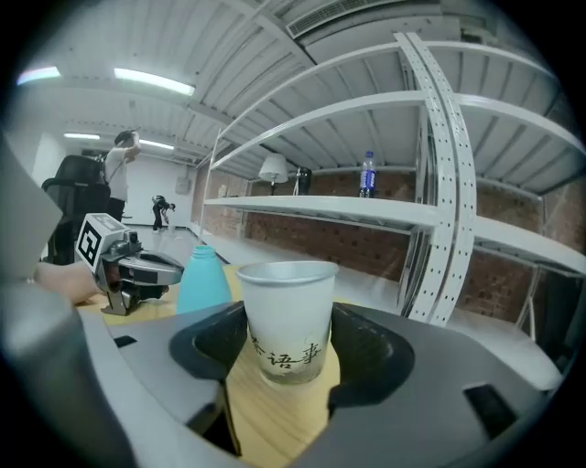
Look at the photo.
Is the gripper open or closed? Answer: Partly open, around a paper cup.
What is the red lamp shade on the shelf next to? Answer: The lamp shade is white, not red; it's beside a dark object.
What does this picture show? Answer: A gripper's jaws are around a white paper cup with dark writing over a wooden table, with a turquoise bottle-shaped object, another gripper, metal shelves and people in the background.
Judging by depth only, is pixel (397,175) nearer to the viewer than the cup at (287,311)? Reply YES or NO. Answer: NO
